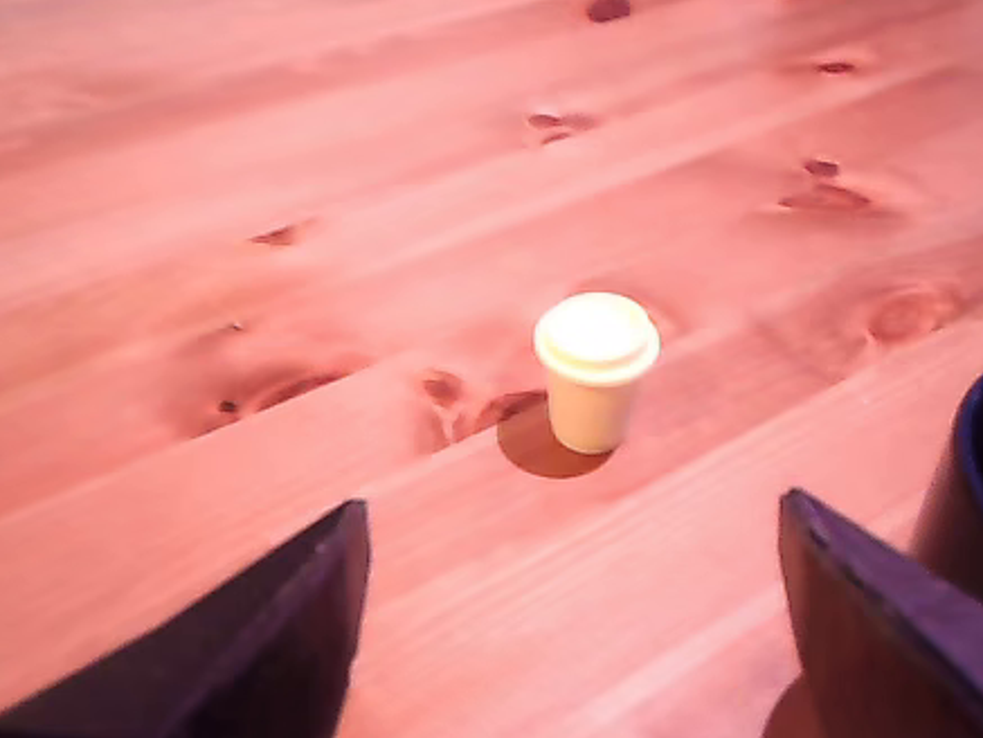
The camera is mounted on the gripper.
object width the coffee capsule (centimeters): 2.8
est. length of the coffee capsule (centimeters): 5.1
